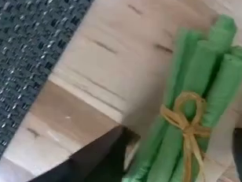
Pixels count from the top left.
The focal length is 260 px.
Between the green bean stalks at pixel [178, 151] and the point at [11, 115], the distance is 7.4 cm.
The range from the camera to the green bean stalks at pixel [178, 151] is 9.8 cm.
The actual distance between the point at [193, 51] and the point at [227, 145] is close to 4.4 cm.
Looking through the camera, the point at [193, 51] is about 9.3 cm away.
From the camera, the point at [114, 31] is more distant than the point at [88, 172] by 3.4 cm.
The distance between the lens and the point at [109, 151] is 8.2 cm.
The point at [184, 84] lies at roughly 9.4 cm from the camera.
